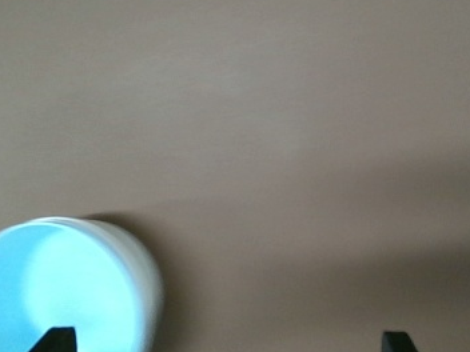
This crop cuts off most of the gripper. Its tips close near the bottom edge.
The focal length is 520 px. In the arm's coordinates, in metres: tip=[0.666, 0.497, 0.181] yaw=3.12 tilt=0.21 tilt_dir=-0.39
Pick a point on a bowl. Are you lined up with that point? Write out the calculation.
Bowl: at (58, 308)
Going straight down, the gripper lands at: (303, 231)
Gap right in the image ≈ -0.170 m
Gap up in the image ≈ -0.055 m
Image right, in the arm's axes = (cos(yaw), sin(yaw)) = (cos(3.12), sin(3.12)) = (-1.000, 0.022)
Image up, in the arm's axes = (-sin(yaw), cos(yaw)) = (-0.022, -1.000)
Move = gap right × image right + gap up × image up = -0.170 × (-1.000, 0.022) + (-0.055) × (-0.022, -1.000) = (0.171, 0.051) m
New position = tip + move = (0.666, 0.497) + (0.171, 0.051) = (0.837, 0.548) m
Distance to move = √(0.171² + 0.051²) = 0.178 m
Lined up (within 0.02 m)? 0.178 ≥ 0.02, so no
